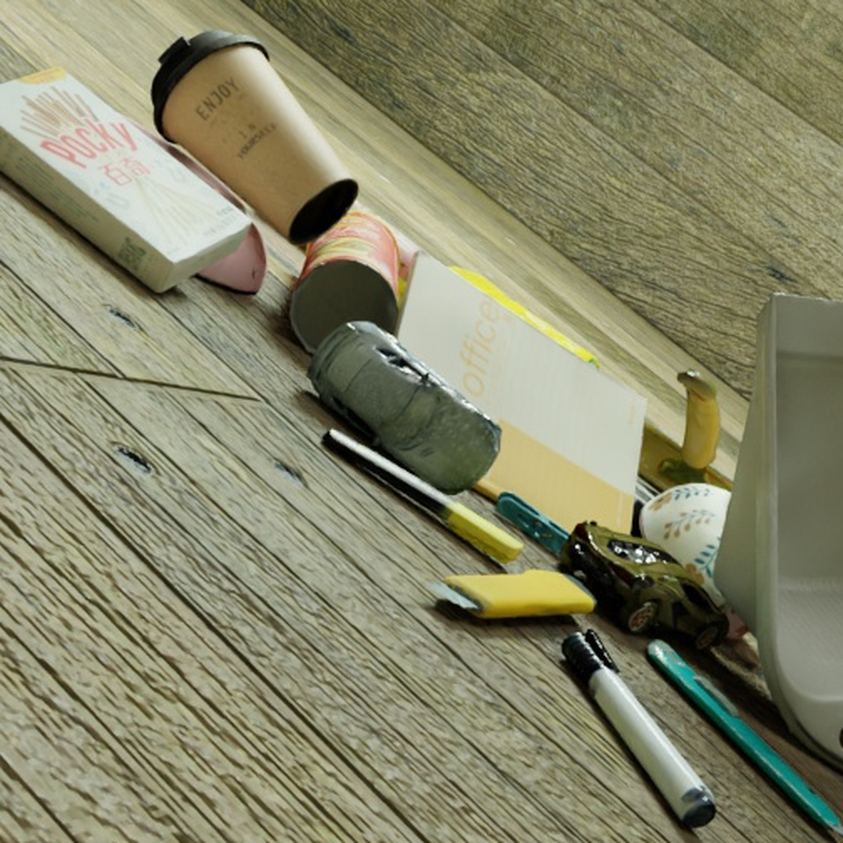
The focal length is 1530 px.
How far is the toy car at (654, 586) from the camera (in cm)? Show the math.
Opposite edges: (570, 533), (724, 640)
Physical span parallel to the image plane ≈ 11.5 cm
Apparent span = √((724 − 570)² + (640 − 533)²) = 188 px
Depth = focal length × physical span ÷ apparent span = 1530 × 11.5 ÷ 188 = 93.6 cm
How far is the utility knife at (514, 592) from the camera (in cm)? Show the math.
Opposite edges: (439, 598), (587, 591)
Physical span parallel to the image plane ≈ 7.5 cm
Apparent span = √((587 − 439)² + (598 − 591)²) = 148 px
Depth = focal length × physical span ÷ apparent span = 1530 × 7.5 ÷ 148 = 77.5 cm
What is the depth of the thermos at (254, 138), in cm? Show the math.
Opposite edges: (164, 51), (350, 208)
Physical span parallel to the image plane ≈ 16.3 cm
Apparent span = √((350 − 164)² + (208 − 51)²) = 243 px
Depth = focal length × physical span ÷ apparent span = 1530 × 16.3 ÷ 243 = 102.6 cm
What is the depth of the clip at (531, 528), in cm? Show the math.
Opposite edges: (495, 499), (564, 547)
Physical span parallel to the image plane ≈ 5.1 cm
Apparent span = √((564 − 495)² + (547 − 499)²) = 84 px
Depth = focal length × physical span ÷ apparent span = 1530 × 5.1 ÷ 84 = 92.9 cm
